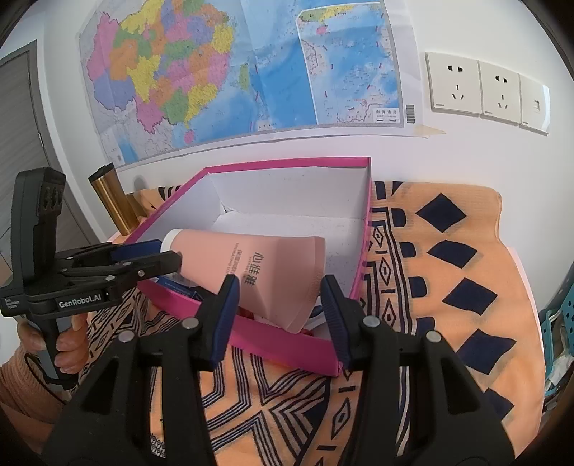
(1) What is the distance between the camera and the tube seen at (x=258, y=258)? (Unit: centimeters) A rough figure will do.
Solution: 13
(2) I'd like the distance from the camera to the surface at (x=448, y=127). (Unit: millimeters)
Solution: 222
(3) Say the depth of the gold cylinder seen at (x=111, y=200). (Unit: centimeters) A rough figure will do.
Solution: 45
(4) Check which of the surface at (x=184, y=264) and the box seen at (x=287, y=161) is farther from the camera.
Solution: box seen at (x=287, y=161)
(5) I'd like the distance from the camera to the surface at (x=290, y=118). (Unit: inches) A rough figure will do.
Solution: 13
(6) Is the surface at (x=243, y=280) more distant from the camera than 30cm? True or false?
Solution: False.
